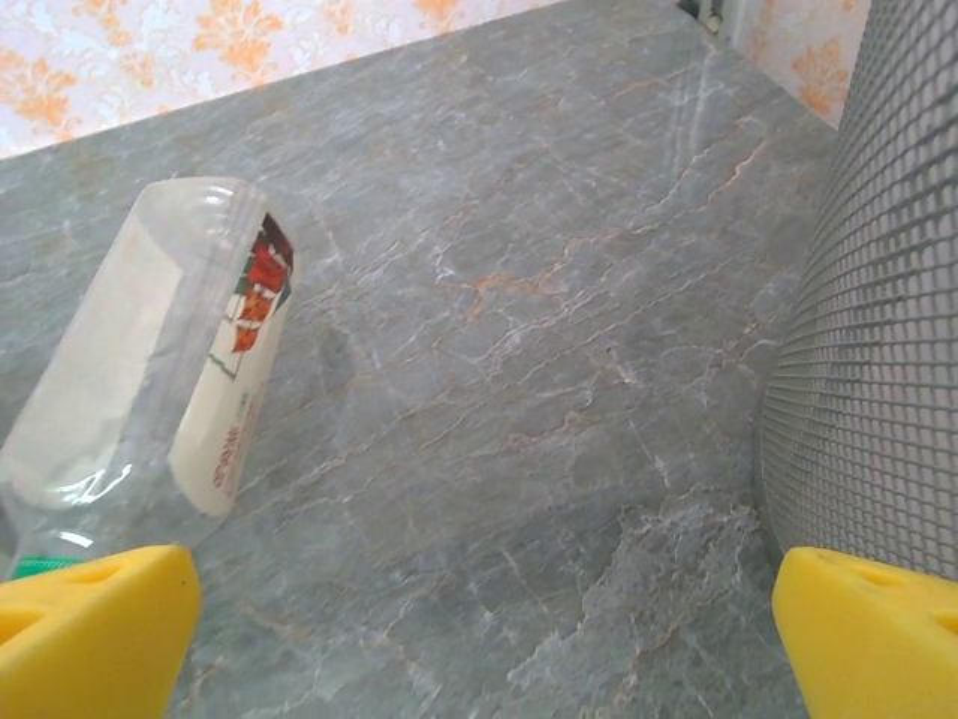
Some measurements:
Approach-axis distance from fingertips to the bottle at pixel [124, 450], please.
About 7.6 cm, forward only.

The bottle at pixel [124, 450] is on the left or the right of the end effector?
Confirmed: left.

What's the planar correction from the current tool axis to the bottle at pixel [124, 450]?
Move 10.9 cm left and 3.0 cm down.

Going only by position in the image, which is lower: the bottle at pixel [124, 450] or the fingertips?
The fingertips are lower in the image.

